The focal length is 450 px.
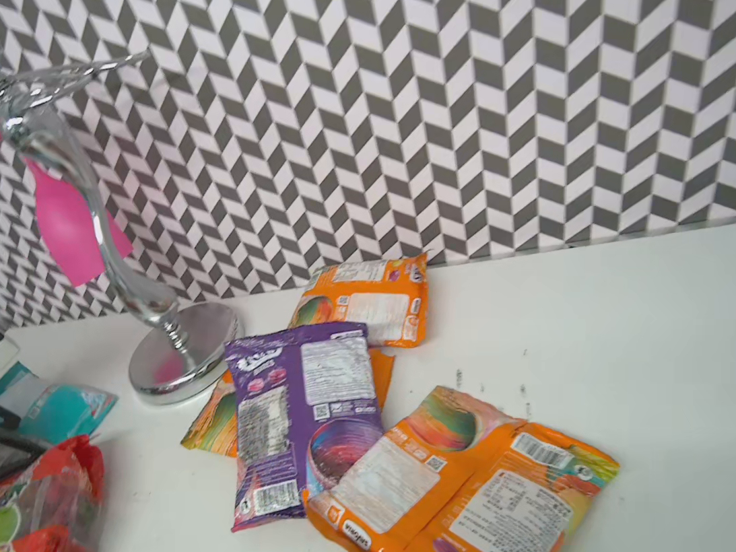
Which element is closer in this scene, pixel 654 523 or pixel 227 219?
pixel 654 523

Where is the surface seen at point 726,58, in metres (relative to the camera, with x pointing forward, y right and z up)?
(0.429, 0.272, 0.155)

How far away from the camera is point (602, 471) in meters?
0.316

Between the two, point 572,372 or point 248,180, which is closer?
point 572,372

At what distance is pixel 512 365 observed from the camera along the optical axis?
0.408 meters

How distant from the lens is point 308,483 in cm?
32.9

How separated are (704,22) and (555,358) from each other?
0.262 meters

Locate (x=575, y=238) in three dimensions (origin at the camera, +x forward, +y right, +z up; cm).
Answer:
(51.8, 20.6, 3.2)

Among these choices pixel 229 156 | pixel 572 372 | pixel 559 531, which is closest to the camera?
pixel 559 531

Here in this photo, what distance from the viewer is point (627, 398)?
0.362 m

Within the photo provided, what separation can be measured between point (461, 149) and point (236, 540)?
39.5cm

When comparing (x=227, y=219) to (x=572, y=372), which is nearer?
(x=572, y=372)

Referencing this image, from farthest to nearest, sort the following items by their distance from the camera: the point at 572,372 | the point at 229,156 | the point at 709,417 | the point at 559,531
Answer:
the point at 229,156
the point at 572,372
the point at 709,417
the point at 559,531

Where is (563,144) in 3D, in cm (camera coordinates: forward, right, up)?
(47.4, 17.5, 11.0)

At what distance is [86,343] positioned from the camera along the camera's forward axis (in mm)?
578

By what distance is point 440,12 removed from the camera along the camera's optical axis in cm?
42.4

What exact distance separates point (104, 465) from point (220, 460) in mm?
130

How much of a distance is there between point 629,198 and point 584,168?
54 millimetres

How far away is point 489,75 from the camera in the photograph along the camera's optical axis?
44.8 centimetres

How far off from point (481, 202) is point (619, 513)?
0.299 metres

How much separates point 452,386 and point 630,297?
6.77 inches

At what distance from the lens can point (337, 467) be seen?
33.6cm

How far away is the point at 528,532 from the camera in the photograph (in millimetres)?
276
